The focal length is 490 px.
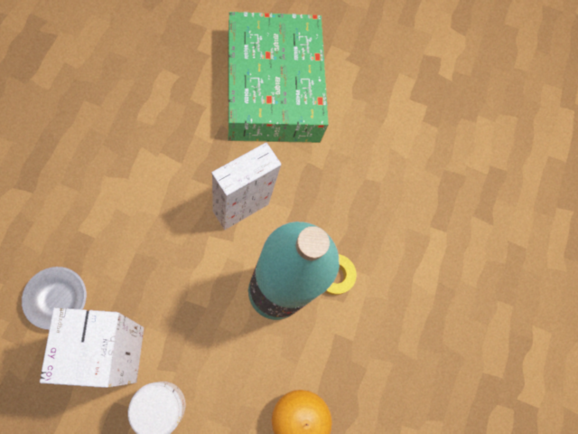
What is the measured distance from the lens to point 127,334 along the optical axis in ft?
1.947

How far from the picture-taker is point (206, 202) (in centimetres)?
78.9

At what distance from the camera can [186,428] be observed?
684 mm

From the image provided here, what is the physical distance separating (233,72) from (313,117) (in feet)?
0.497

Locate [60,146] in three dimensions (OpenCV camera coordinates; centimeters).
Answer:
(-38.0, -11.7, 78.1)

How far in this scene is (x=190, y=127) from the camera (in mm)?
824

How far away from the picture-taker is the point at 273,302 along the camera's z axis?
1.964 feet

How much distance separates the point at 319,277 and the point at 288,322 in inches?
10.32

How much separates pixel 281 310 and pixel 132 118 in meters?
0.428

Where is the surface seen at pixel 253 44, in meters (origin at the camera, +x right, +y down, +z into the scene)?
(-0.060, -0.290, 0.814)

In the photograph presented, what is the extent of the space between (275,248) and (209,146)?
359 mm

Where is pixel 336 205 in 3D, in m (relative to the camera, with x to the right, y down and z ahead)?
(0.079, -0.019, 0.819)

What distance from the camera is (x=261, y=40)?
32.24 inches

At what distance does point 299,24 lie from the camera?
2.752ft

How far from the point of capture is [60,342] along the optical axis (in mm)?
510

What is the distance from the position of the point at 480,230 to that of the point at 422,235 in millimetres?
102

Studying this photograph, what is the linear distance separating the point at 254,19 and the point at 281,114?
0.186 metres

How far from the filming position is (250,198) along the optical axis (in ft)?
2.307
